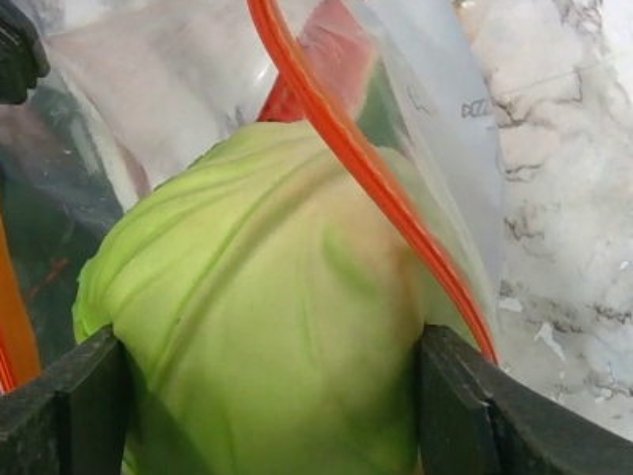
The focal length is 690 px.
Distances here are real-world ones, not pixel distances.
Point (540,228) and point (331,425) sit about 0.218 m from each other.
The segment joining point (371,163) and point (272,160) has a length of 0.021 m.
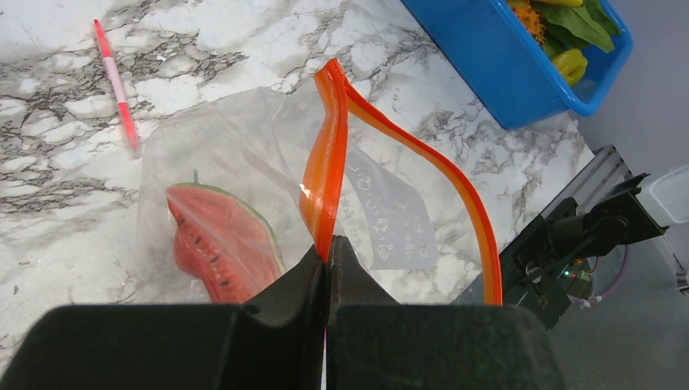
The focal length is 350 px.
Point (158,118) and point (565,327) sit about 0.583 m from each other.
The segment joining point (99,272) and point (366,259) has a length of 0.250 m.
